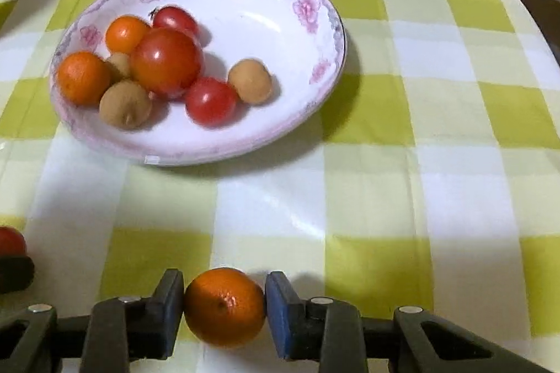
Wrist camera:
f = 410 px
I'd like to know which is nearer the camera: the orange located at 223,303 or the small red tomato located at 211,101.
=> The orange.
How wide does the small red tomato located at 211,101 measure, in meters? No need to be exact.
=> 0.03 m.
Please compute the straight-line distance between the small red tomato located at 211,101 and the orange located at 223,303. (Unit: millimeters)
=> 121 mm.
